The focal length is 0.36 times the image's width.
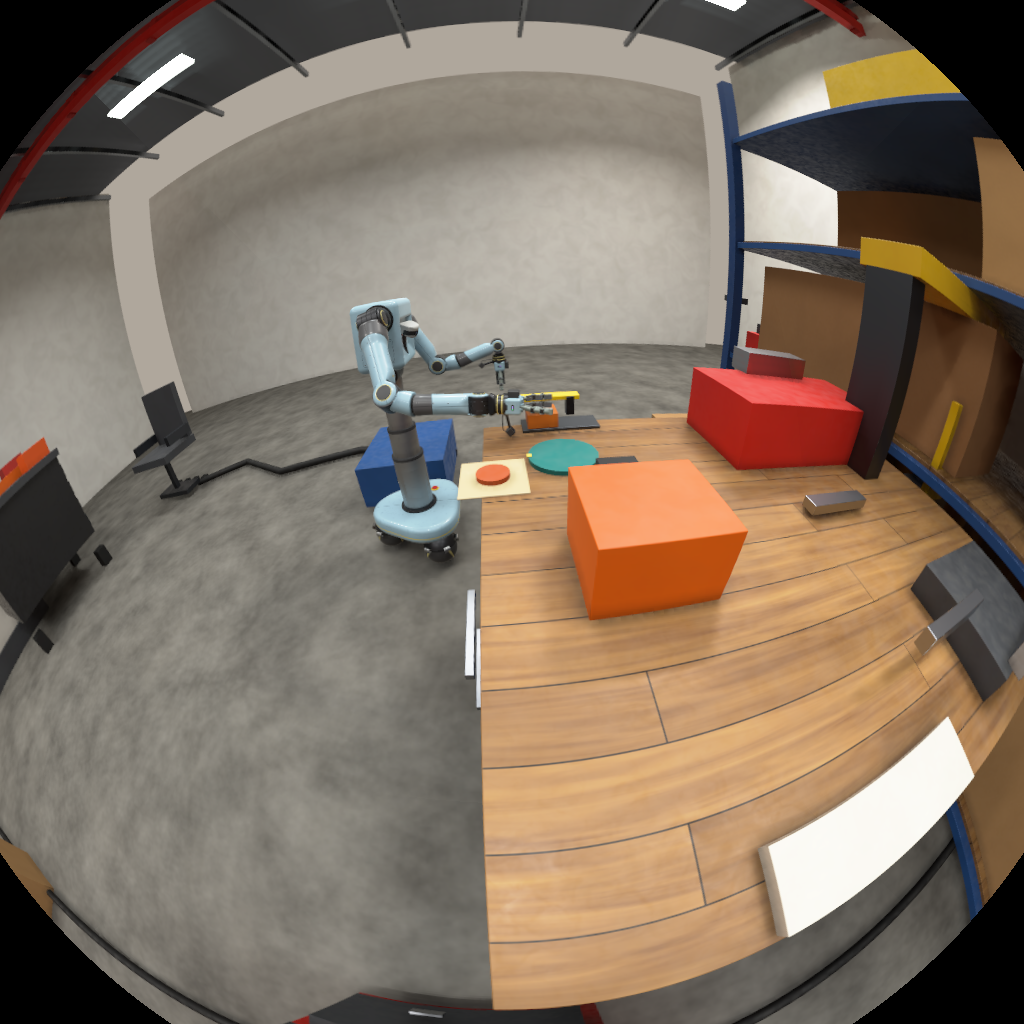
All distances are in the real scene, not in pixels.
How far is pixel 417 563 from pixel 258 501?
1.821 metres

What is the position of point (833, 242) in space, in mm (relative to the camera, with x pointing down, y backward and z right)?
(-3254, -2381, 3882)

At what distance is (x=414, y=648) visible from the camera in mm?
1506

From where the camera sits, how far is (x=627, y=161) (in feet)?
14.293

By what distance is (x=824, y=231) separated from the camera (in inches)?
95.78

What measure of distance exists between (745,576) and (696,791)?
16.86 inches

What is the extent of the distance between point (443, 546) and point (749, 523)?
141.7 centimetres

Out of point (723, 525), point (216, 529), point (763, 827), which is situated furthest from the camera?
point (216, 529)

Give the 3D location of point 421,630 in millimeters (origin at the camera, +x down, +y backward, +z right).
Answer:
(536, -1586, -409)

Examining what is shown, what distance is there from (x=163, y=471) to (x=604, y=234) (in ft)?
27.008

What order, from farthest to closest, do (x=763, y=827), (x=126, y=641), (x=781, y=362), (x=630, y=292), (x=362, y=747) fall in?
1. (x=630, y=292)
2. (x=126, y=641)
3. (x=362, y=747)
4. (x=781, y=362)
5. (x=763, y=827)

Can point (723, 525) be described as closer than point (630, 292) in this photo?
Yes

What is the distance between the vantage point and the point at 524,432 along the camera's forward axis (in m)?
1.188

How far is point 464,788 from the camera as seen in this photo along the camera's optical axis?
1.007 meters

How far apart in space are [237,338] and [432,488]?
293.08 inches

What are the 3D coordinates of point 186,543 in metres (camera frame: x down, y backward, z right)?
(0.260, -2.226, -2.691)

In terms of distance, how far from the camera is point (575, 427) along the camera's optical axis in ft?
3.890

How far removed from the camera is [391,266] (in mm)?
5456

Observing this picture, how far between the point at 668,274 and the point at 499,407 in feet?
22.963

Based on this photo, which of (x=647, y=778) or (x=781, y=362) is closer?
(x=647, y=778)

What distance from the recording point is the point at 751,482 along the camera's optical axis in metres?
0.881

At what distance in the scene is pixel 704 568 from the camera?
531 mm

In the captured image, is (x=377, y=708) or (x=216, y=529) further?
(x=216, y=529)
